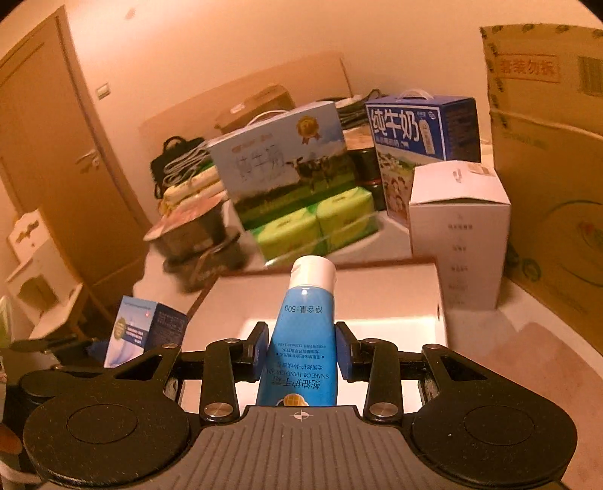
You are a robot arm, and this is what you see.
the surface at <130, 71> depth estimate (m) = 1.164
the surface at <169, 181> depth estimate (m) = 1.094
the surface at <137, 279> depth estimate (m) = 1.758
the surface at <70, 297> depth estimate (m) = 1.128
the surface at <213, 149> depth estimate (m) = 0.502
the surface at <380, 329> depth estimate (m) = 0.408
